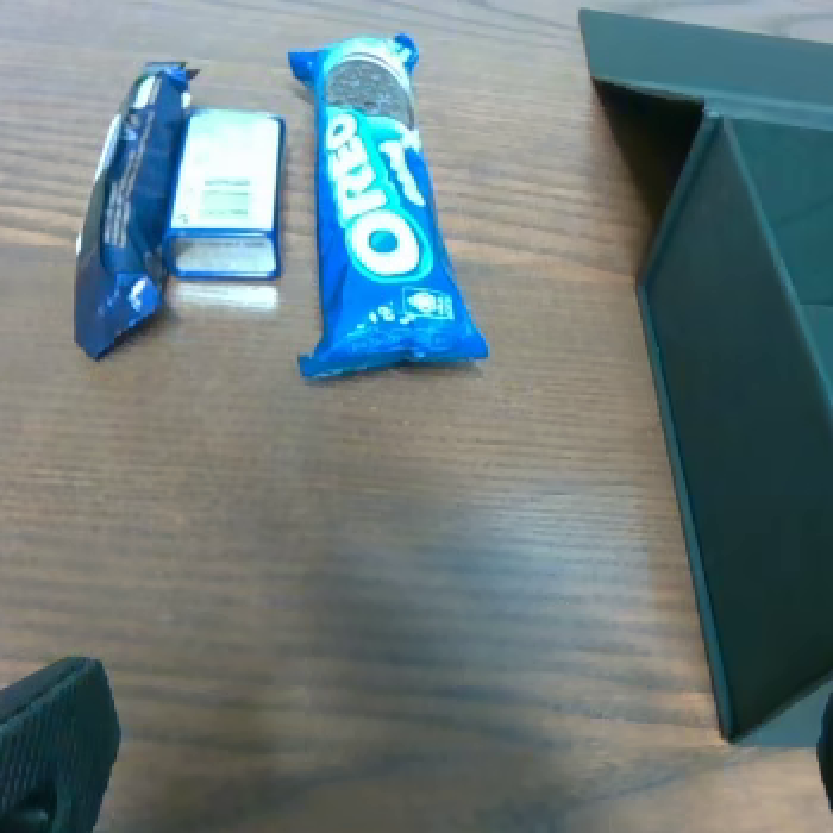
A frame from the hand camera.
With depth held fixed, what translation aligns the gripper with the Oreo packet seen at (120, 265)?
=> 109 mm to the left; 11 mm up.
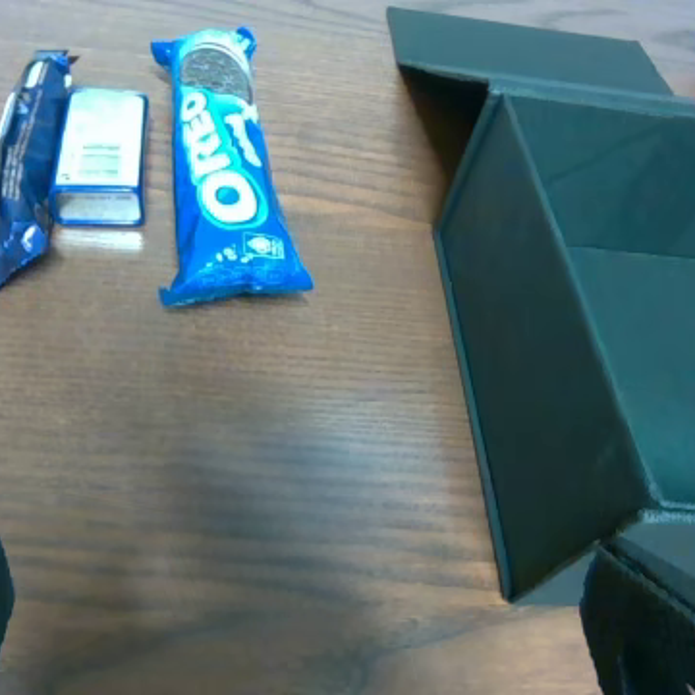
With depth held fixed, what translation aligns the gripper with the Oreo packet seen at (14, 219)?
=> 109 mm to the left; 10 mm up.
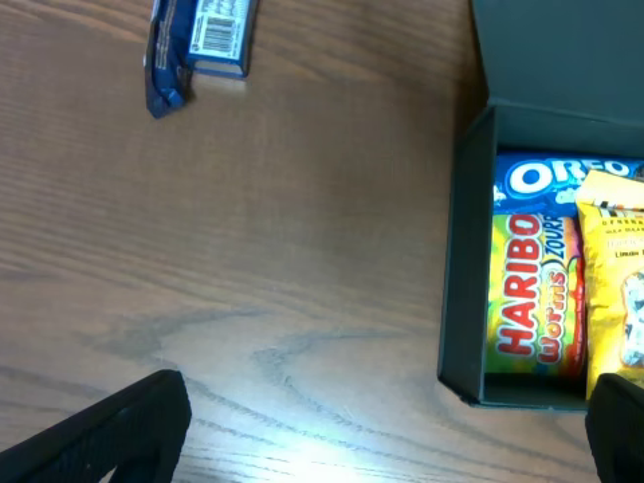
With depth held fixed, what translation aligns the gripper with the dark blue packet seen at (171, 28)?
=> 149 mm to the left; 73 mm up.
